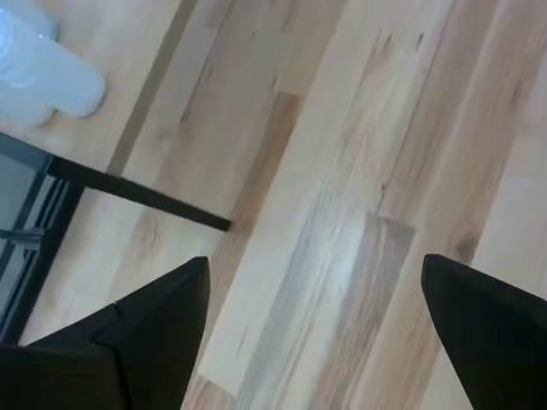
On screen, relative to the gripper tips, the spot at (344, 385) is lower.
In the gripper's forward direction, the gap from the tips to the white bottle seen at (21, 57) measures 10 cm.
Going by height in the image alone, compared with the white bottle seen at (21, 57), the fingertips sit lower.
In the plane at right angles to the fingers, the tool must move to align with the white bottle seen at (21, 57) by 14 cm left and 6 cm up.
